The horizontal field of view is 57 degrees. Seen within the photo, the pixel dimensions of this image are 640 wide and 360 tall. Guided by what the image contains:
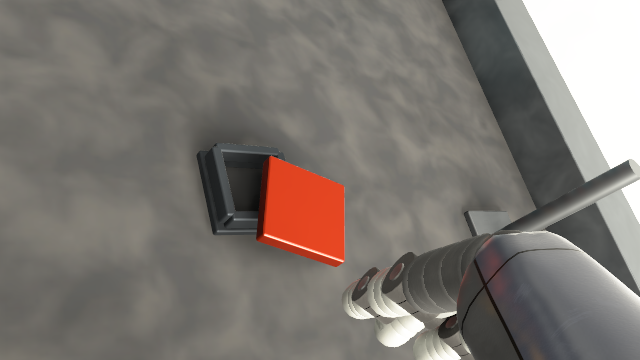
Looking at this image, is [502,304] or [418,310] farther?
[418,310]

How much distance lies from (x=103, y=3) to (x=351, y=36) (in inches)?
11.18

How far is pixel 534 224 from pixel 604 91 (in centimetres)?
176.2

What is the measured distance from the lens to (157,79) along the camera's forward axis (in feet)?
1.566

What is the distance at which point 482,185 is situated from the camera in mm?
676

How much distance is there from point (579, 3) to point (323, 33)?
6.234 ft

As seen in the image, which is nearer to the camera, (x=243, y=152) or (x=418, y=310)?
(x=418, y=310)

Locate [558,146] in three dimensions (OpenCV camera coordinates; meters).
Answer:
(0.283, -0.040, 0.700)

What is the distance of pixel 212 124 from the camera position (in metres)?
0.488

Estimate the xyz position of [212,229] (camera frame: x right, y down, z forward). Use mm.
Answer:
(-79, 37, 435)

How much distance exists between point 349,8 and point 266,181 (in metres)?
0.341

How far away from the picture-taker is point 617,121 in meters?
2.074

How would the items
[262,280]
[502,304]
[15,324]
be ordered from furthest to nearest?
[262,280]
[15,324]
[502,304]

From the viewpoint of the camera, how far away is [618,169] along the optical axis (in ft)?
1.725

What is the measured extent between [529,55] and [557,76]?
0.174 ft

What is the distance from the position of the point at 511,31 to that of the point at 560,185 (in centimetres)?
21.1

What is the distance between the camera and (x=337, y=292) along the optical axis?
477mm

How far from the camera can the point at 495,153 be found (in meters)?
0.727

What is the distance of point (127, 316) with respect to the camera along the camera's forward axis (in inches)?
14.59

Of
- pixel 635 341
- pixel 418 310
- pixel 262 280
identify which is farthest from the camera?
pixel 262 280

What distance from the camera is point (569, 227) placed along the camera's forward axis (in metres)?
0.685

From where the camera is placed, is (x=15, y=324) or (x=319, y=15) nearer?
(x=15, y=324)

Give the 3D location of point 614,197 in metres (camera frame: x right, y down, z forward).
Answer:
(0.347, 0.021, 0.694)
